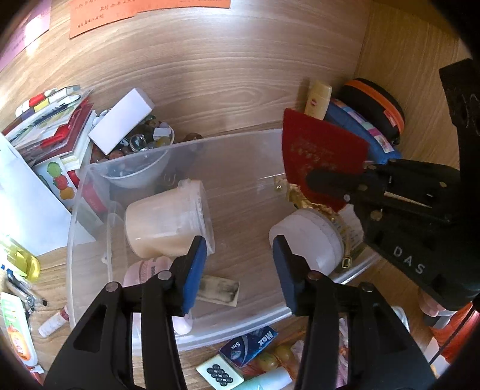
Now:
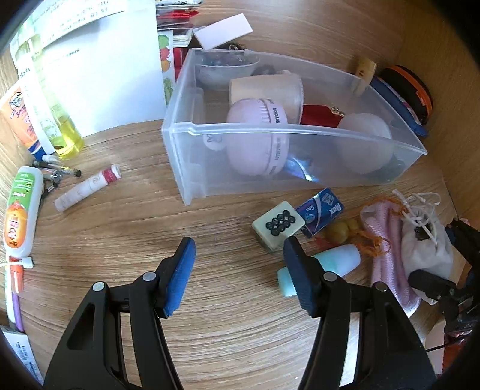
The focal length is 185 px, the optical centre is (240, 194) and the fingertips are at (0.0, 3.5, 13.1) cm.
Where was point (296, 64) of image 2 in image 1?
[213, 142]
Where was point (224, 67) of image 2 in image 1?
[128, 175]
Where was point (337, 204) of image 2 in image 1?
[267, 332]
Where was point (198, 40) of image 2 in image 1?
[96, 144]
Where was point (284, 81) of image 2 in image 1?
[178, 205]
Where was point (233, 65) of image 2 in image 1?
[137, 170]
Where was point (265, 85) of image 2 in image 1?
[157, 215]
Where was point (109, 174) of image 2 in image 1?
[65, 315]
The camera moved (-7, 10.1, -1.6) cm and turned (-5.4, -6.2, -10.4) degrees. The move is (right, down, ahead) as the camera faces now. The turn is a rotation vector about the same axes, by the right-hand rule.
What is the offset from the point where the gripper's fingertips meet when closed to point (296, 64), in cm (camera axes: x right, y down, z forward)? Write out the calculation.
Match in image 1: (213, 142)
Lens distortion: too large to triangulate
Depth ~ 18.5 cm
Right of the camera ~ 7.2 cm
Down from the camera ~ -16.6 cm
From the fingertips = (right, down, depth) - fingertips = (7.2, -16.6, 18.5) - (0.0, 3.5, 13.1) = (7.2, -20.1, 5.4) cm
Between the fingers? no
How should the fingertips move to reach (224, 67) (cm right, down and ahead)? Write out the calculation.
Match in image 1: (128, 175)
Lens distortion: too large to triangulate
Depth ~ 18.5 cm
Right of the camera ~ -1.9 cm
Down from the camera ~ -15.5 cm
From the fingertips = (right, down, depth) - fingertips = (-1.9, -15.5, 18.5) - (0.0, 3.5, 13.1) = (-1.9, -19.0, 5.4) cm
Between the fingers? no
